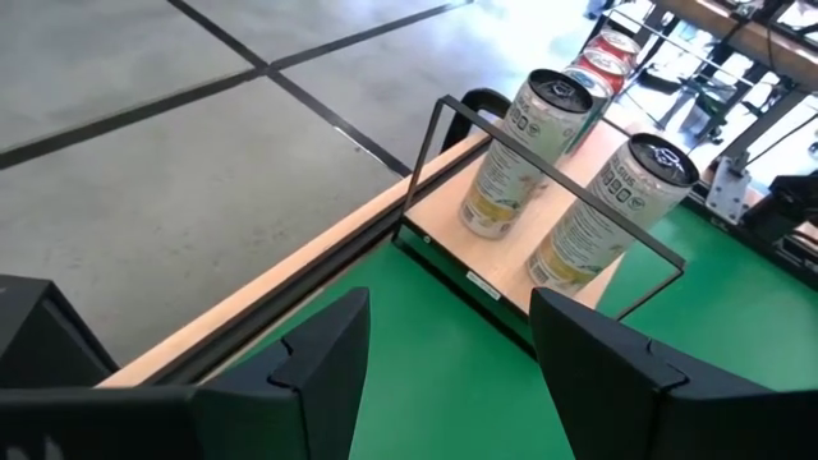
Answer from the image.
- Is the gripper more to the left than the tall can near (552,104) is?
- Yes.
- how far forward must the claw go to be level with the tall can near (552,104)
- 226 mm.
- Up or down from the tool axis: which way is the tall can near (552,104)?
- Up.
